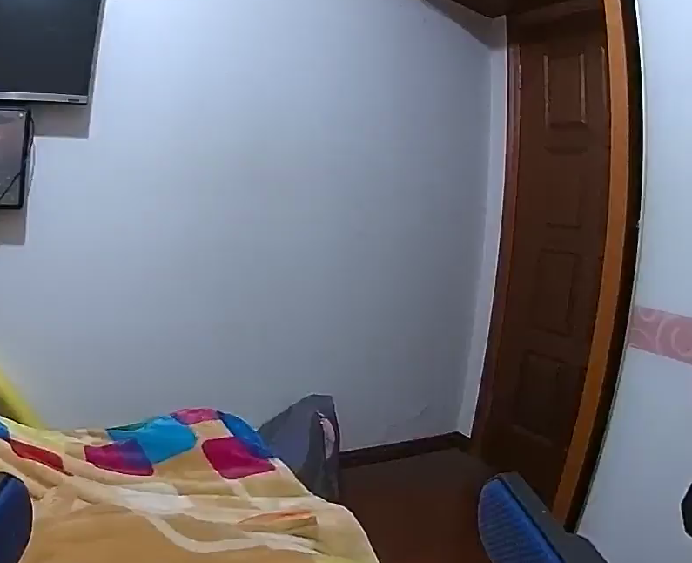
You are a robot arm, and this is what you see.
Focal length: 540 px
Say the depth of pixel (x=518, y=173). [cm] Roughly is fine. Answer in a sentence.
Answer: I'd say 223 centimetres.
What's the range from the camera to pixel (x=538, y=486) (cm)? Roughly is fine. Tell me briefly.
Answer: 202 centimetres, roughly.
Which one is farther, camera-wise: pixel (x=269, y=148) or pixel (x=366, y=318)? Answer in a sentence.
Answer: My answer is pixel (x=366, y=318).
